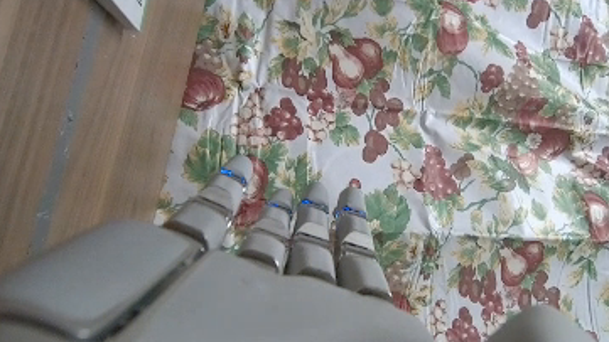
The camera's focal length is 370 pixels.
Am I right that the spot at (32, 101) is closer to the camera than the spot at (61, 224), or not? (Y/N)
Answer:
Y
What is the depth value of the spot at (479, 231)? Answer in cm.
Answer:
54.6
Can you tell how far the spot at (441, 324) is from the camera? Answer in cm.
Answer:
53.2
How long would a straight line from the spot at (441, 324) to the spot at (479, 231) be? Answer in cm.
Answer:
14.5
